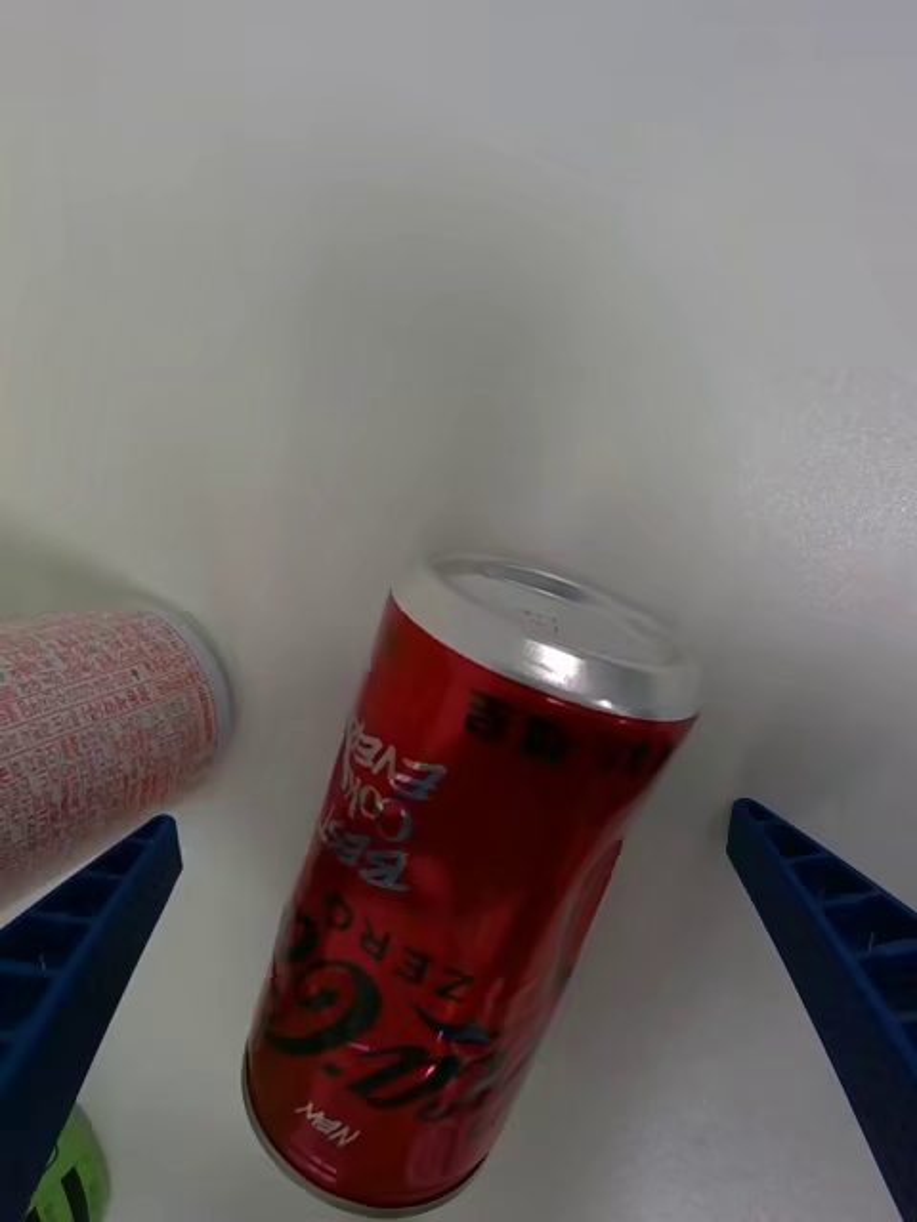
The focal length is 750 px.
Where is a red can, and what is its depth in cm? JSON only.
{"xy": [469, 900], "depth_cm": 10.5}
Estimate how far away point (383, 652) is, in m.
0.112
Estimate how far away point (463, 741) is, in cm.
10.0
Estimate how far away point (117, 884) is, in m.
0.122
